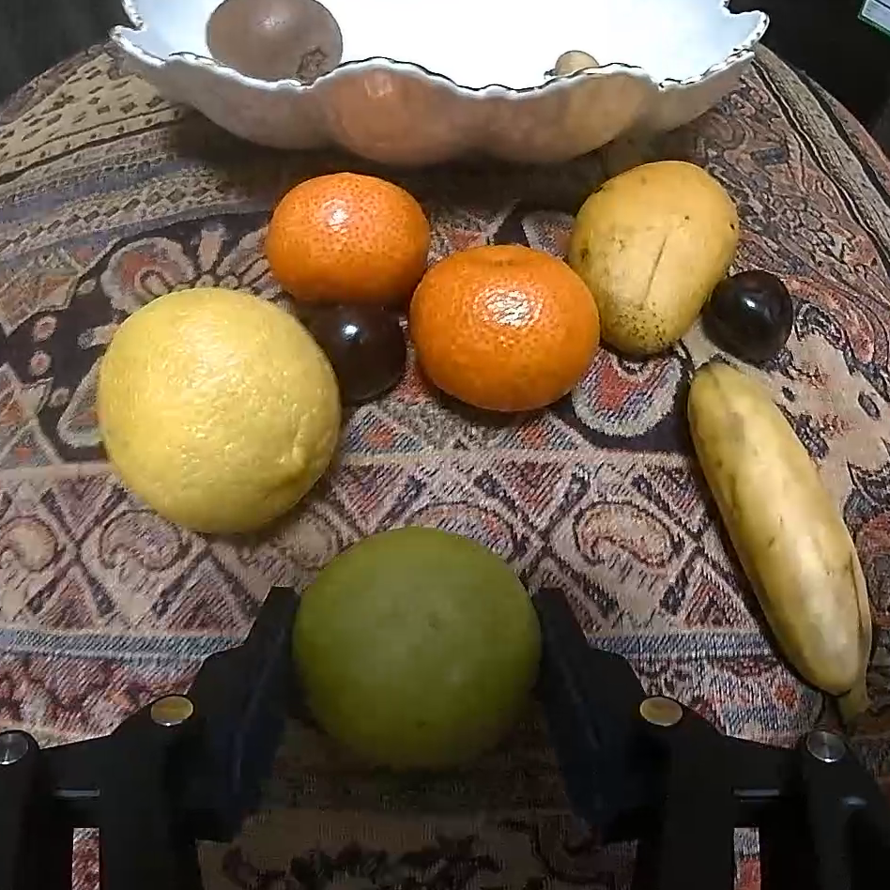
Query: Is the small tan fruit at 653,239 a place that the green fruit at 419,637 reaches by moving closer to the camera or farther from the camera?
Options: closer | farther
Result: farther
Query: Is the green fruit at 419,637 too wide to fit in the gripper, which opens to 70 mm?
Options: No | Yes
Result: No
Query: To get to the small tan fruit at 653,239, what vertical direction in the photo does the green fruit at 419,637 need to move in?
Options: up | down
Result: up
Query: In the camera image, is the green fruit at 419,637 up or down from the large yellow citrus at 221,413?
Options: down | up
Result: down
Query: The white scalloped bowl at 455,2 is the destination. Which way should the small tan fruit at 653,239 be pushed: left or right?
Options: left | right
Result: left
